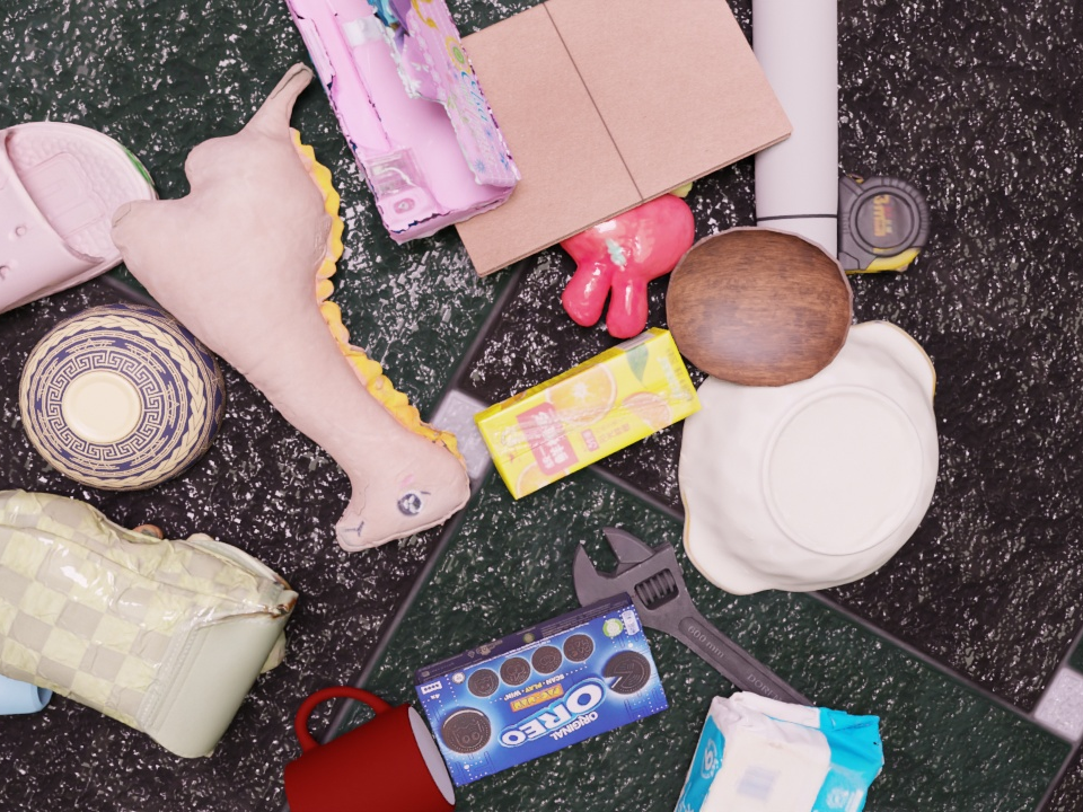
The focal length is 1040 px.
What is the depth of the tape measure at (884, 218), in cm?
68.7
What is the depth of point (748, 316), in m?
0.635
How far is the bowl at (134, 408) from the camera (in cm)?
60.0
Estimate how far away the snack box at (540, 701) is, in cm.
67.6
